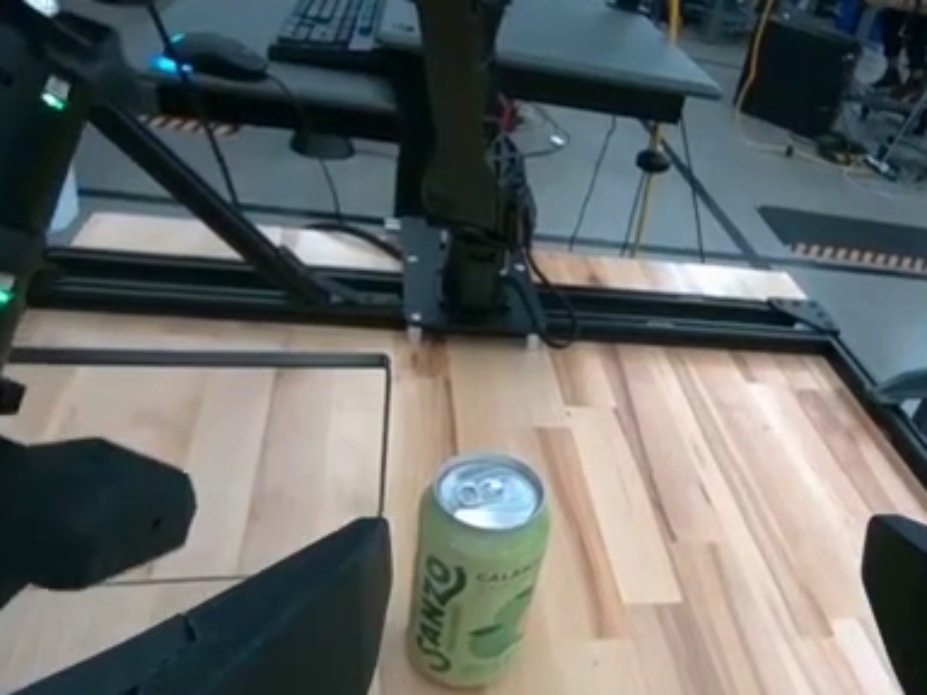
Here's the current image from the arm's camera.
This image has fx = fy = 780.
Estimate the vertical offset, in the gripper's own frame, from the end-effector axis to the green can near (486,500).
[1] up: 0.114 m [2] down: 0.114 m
2
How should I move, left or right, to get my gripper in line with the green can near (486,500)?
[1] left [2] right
1
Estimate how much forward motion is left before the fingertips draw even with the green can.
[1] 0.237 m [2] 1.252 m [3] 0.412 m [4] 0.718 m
1
